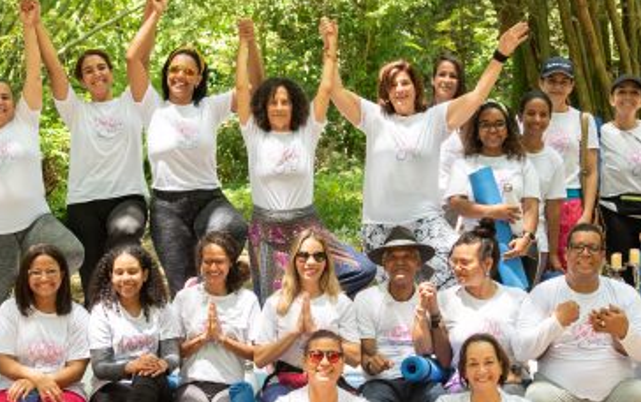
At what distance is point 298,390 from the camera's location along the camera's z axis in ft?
12.1

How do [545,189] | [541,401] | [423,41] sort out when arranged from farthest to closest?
[423,41] > [545,189] > [541,401]

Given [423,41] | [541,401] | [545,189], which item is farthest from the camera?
[423,41]

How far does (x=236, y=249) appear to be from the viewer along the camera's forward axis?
4183 mm

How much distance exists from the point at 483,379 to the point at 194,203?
4.41ft

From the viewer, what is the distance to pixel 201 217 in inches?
176

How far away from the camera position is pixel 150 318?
406 centimetres

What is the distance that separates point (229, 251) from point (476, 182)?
0.95 m

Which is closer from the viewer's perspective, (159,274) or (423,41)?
(159,274)

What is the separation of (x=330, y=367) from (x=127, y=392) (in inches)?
28.5

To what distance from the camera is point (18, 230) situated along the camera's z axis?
447 cm

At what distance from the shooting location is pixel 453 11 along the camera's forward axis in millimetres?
14253

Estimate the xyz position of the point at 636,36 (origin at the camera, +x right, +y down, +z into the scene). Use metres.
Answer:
(1.43, -0.74, 6.26)

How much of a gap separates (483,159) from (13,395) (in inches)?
69.7

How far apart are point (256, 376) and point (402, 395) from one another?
60 centimetres

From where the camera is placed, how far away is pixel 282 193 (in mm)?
4376

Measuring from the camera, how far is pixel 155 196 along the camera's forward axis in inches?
179

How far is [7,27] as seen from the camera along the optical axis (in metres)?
8.52

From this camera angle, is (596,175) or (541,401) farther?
(596,175)

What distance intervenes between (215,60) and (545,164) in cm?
1087

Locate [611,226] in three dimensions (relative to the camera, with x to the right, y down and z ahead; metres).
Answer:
(1.06, 0.09, 5.03)

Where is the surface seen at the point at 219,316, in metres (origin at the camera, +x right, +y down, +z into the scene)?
(-0.30, 0.34, 4.09)
